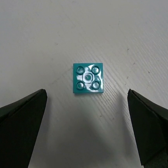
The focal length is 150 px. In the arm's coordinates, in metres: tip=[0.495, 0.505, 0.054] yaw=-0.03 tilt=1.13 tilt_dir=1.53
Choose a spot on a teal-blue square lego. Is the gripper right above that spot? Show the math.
Teal-blue square lego: pixel (88, 78)
Spot straight below the gripper: (86, 94)
Error right in the image ~ 0.002 m
Error up in the image ~ 0.016 m
Image right, in the arm's axes = (cos(yaw), sin(yaw)) = (cos(-0.03), sin(-0.03)) = (1.000, -0.030)
Image up, in the arm's axes = (-sin(yaw), cos(yaw)) = (0.030, 1.000)
Move = error right * image right + error up * image up = 0.002 * (1.000, -0.030) + 0.016 * (0.030, 1.000) = (0.002, 0.016) m
New position = tip + move = (0.495, 0.505) + (0.002, 0.016) = (0.497, 0.521) m
Length of the move = sqrt(0.002**2 + 0.016**2) = 0.016 m
Lined up (within 0.02 m)? 0.016 < 0.02, so yes
